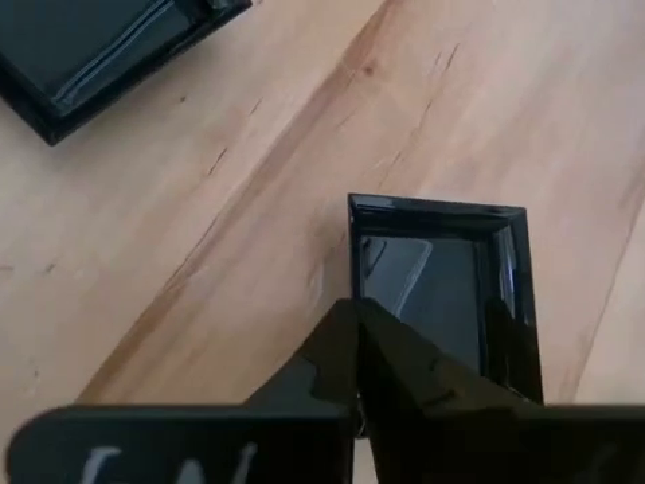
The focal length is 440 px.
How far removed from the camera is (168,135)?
119 millimetres

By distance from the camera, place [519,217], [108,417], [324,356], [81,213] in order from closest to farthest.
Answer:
[108,417] → [324,356] → [81,213] → [519,217]

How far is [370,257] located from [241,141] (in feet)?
0.17

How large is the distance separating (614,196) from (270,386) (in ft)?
0.60

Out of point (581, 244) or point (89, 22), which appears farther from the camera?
point (581, 244)

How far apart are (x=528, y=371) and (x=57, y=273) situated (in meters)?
0.13

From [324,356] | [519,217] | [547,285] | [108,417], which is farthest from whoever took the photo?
[547,285]

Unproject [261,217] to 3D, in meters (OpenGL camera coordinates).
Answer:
(-0.018, 0.007, -0.125)

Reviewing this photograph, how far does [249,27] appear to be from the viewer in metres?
0.13

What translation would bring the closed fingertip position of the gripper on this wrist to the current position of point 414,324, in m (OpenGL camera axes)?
(0.019, -0.004, -0.021)

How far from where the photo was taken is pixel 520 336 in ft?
0.43

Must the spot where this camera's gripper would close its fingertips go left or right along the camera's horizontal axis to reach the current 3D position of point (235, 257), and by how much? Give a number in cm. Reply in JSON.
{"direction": "left", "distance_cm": 3.3}

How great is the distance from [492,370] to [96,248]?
11.9 centimetres

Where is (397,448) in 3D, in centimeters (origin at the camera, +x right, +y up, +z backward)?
(1.2, -3.3, -6.9)

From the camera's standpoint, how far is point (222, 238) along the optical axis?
4.74 inches

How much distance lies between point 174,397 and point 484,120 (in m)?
0.14

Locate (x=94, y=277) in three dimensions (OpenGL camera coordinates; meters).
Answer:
(-0.057, -0.009, -0.107)

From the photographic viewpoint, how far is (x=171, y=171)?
11.8 cm

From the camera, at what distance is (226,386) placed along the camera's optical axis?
11.5 centimetres

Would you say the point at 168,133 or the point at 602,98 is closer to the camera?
the point at 168,133

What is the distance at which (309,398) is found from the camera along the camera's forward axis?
6.0 centimetres

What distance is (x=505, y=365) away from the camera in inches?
5.19

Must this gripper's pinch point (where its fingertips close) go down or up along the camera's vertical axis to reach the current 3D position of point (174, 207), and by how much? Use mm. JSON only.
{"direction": "up", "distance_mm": 30}

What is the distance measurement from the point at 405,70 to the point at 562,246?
0.298 feet

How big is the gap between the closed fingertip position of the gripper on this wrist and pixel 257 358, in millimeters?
31

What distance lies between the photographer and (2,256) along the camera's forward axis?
100mm

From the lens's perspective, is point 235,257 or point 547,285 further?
point 547,285
